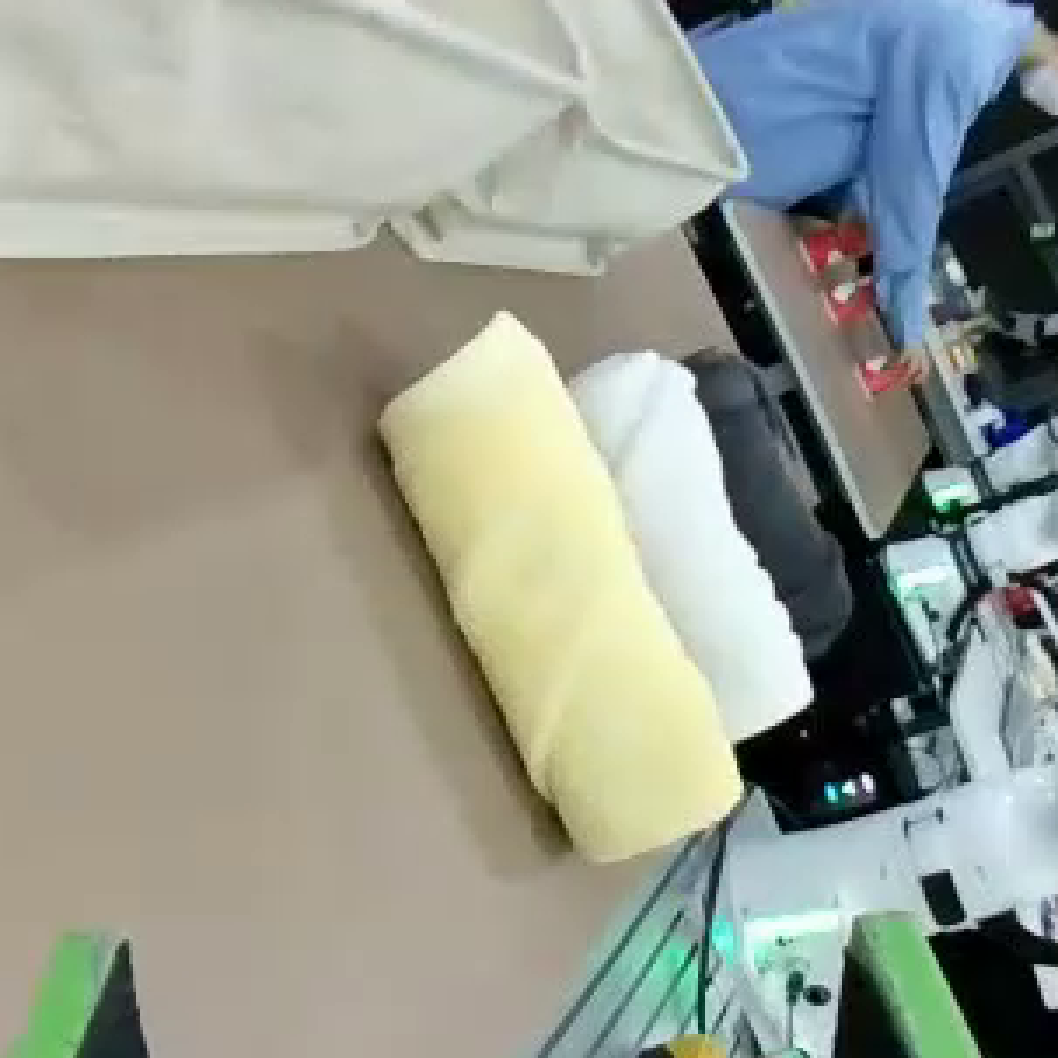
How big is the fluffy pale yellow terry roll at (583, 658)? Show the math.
Real size ~ 20.7 cm
Edge pixels: (445, 363), (669, 840)
Size in pixels = sqrt((669 - 445)**2 + (840 - 363)**2) = 527 px
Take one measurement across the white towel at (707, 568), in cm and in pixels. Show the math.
Real size ~ 20.4 cm
Edge pixels: (620, 356), (771, 725)
Size in pixels = sqrt((771 - 620)**2 + (725 - 356)**2) = 399 px
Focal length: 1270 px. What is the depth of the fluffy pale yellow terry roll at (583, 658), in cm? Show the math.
Distance = focal length * real size / size in pixels = 1270 * 20.7 / 527 = 49.9 cm
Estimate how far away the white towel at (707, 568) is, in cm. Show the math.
Distance = focal length * real size / size in pixels = 1270 * 20.4 / 399 = 64.9 cm
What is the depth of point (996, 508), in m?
2.01
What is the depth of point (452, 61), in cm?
39.2
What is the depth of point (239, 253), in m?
0.48
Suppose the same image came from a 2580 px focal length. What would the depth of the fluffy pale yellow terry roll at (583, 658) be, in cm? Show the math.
Distance = focal length * real size / size in pixels = 2580 * 20.7 / 527 = 101.3 cm
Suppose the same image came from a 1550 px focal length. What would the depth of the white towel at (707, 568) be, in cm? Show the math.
Distance = focal length * real size / size in pixels = 1550 * 20.4 / 399 = 79.2 cm
